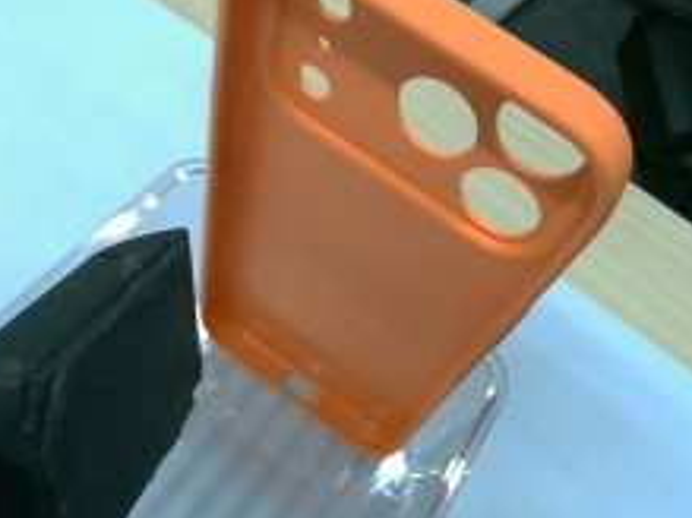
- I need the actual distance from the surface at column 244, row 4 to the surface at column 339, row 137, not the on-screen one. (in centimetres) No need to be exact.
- 3 cm.
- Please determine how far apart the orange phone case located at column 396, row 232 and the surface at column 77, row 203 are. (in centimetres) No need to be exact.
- 15 cm.
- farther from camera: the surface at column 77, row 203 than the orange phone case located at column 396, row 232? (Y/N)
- Y.
